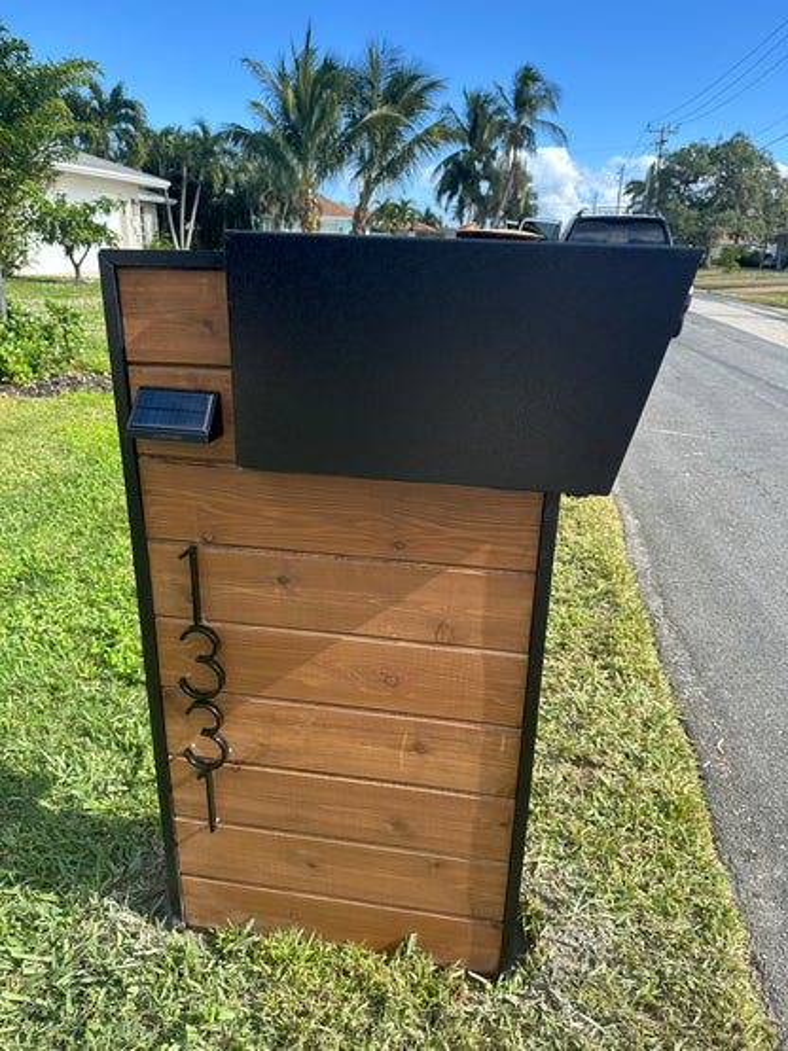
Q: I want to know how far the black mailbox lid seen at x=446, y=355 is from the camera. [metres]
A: 1.093
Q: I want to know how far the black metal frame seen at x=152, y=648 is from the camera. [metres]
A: 1.410
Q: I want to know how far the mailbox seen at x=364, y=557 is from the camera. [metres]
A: 1.299
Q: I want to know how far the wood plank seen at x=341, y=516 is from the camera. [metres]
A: 1.286
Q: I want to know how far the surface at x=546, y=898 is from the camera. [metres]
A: 1.630
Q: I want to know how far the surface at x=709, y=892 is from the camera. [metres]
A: 1.650
